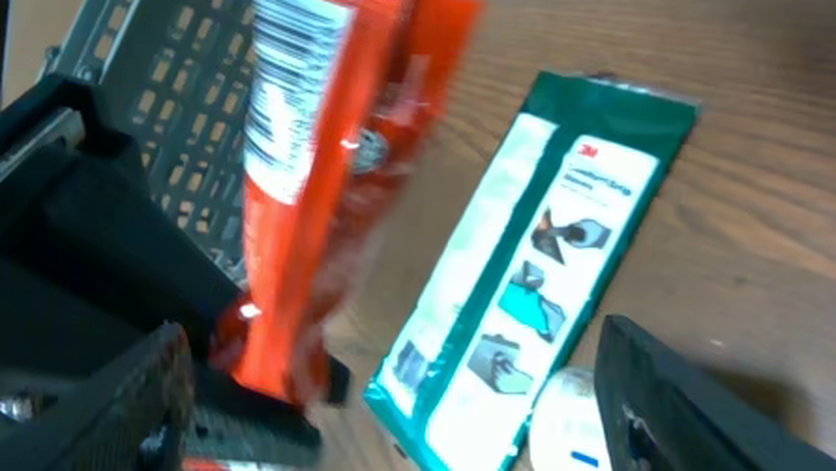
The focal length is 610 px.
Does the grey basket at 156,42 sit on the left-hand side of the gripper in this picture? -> yes
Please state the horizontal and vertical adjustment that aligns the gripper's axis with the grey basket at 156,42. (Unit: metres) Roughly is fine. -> 0.17 m to the left, 0.04 m down
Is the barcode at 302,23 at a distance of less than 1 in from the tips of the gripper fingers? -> no
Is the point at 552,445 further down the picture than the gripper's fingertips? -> yes
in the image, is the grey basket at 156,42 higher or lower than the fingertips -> higher
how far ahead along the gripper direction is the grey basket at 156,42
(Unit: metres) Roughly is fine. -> about 0.37 m
